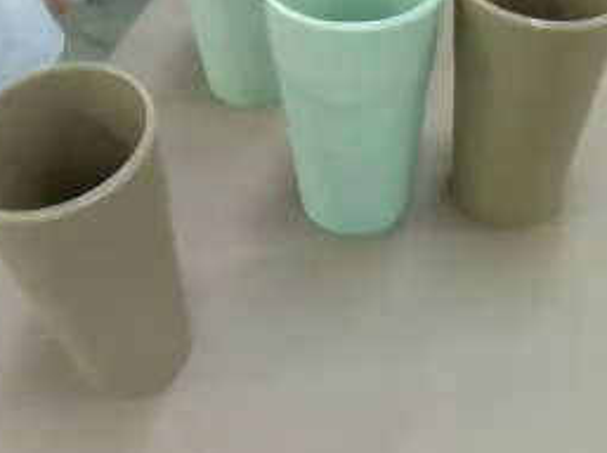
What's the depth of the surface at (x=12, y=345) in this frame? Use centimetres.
Close to 46.4 centimetres.

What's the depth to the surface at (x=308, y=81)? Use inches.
15.8 inches, roughly.

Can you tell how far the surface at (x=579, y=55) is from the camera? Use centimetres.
Estimated at 38.3 centimetres.

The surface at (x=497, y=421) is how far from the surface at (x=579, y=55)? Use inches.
It's about 7.3 inches.

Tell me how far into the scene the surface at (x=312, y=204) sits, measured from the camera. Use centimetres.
Estimated at 49.2 centimetres.

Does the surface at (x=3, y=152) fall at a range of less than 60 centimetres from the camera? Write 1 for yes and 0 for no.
1

